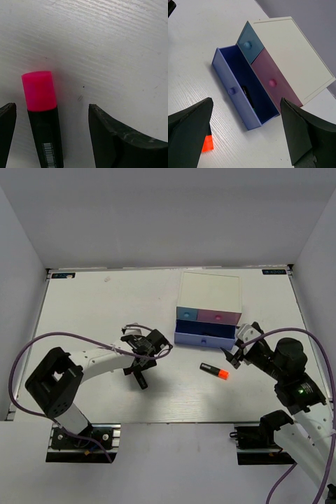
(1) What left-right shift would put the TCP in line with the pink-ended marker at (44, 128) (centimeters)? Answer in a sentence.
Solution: The off-center distance of the pink-ended marker at (44, 128) from the gripper centerline is 0.7 cm left.
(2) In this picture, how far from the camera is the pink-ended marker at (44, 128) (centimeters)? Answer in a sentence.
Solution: The camera sees the pink-ended marker at (44, 128) at a depth of 16.5 cm.
